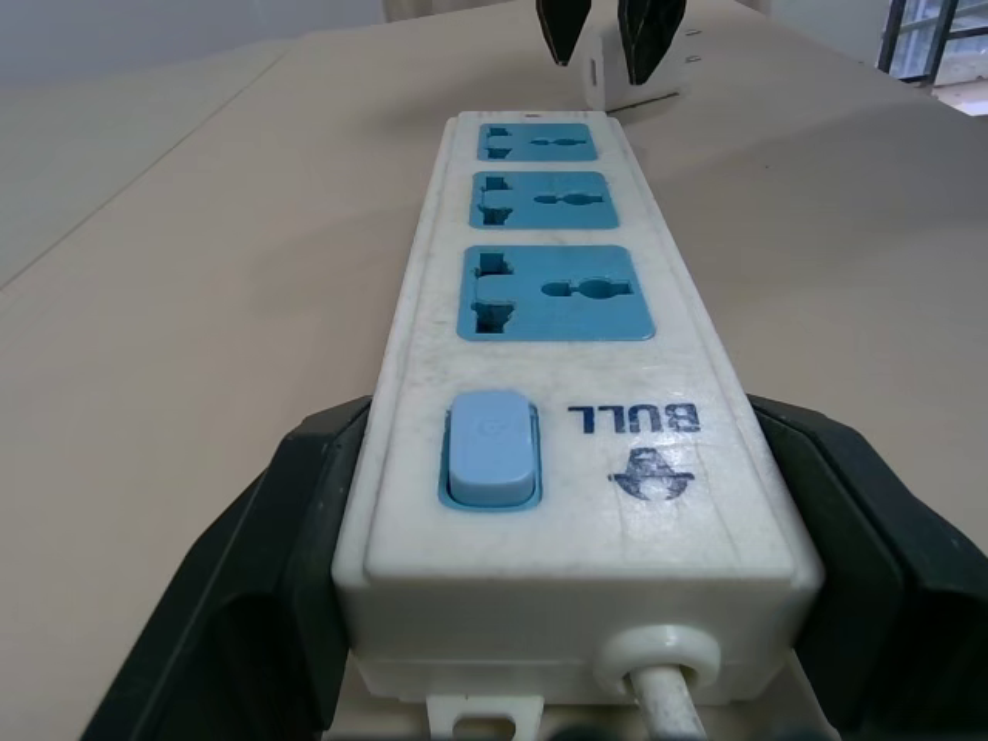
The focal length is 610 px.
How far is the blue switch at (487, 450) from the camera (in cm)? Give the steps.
Actual size ≈ 1.1 cm
Endpoints: (448, 450), (537, 450)
Apparent size = 537 - 448 = 89 px
Distance from the camera = focal length · actual size / apparent size = 610 · 1.1 / 89 = 7.5 cm
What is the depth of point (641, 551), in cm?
6.6
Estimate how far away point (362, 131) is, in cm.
30.3
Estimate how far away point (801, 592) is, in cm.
6.5
